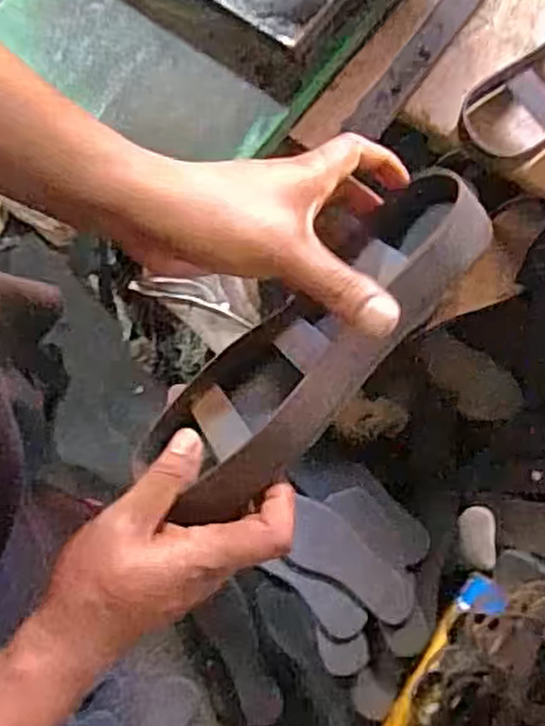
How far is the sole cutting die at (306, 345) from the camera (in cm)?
43.8
